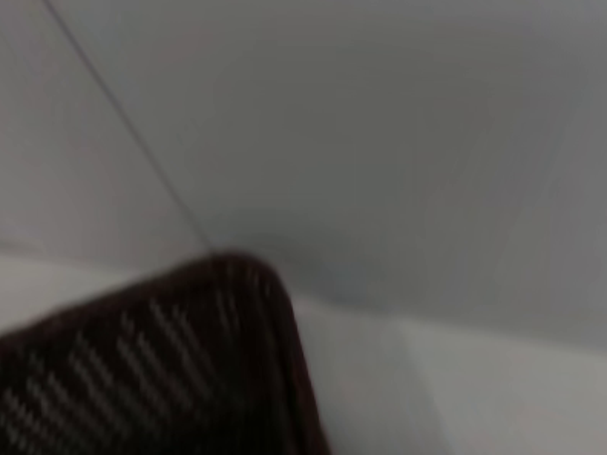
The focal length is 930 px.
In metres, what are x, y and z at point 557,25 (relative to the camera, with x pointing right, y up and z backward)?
(0.091, 0.072, -0.326)

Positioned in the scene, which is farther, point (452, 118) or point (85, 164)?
point (85, 164)

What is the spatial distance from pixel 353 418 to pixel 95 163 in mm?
208

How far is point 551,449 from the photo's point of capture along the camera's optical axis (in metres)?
0.488

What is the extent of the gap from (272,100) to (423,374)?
0.203 meters

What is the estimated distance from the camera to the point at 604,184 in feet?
1.271

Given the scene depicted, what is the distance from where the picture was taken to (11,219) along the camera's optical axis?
2.103ft

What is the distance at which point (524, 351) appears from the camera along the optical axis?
1.729 feet

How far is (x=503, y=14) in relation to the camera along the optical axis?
1.086ft

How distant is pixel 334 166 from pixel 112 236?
21.0 cm

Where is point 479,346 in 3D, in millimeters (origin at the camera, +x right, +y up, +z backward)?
(102, -69, -539)

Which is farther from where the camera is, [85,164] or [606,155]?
[85,164]

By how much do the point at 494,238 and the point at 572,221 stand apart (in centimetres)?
4.6

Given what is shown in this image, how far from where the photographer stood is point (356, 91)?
399mm

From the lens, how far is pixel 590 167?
1.251ft

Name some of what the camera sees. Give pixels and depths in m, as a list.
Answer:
- basket [154, 429]: 0.547 m

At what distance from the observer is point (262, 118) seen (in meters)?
0.441
